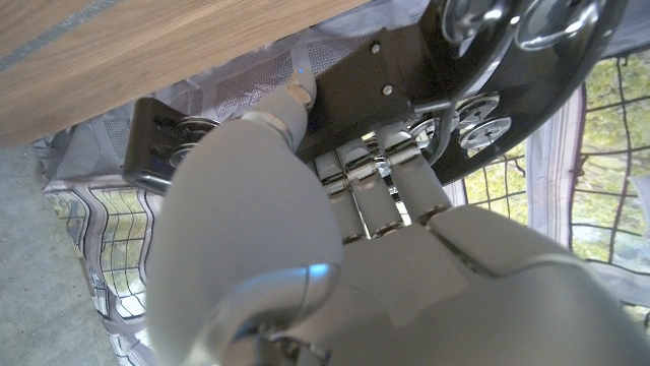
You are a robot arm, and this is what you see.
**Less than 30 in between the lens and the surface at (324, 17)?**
yes

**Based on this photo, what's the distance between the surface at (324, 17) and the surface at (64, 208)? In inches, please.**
36.3 in

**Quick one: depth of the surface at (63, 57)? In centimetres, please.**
38.7 cm

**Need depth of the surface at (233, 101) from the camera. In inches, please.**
20.9 in

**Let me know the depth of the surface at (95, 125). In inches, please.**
26.2 in

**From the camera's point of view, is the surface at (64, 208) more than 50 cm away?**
yes

